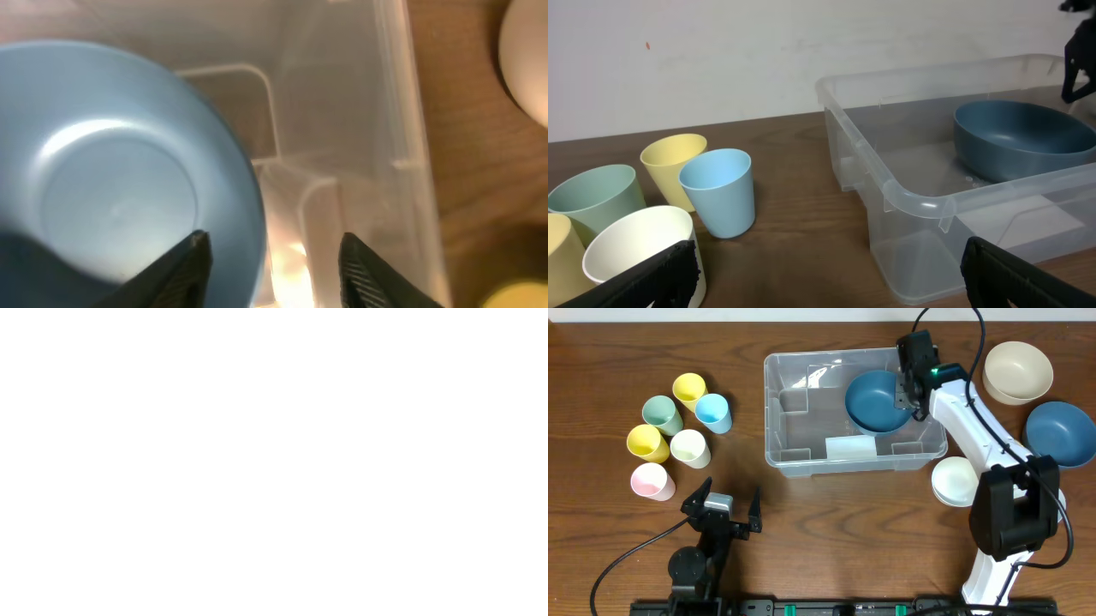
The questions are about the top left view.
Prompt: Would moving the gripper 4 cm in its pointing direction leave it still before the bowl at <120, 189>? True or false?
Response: True.

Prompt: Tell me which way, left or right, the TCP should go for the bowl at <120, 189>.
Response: left

